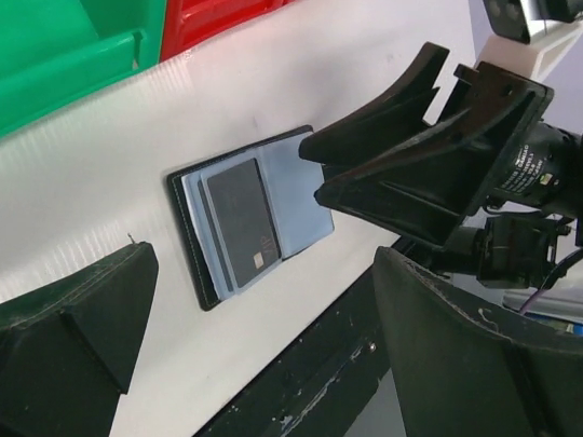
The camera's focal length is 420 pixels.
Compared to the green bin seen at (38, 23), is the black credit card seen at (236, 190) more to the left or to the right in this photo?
right
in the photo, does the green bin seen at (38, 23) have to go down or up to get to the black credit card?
down
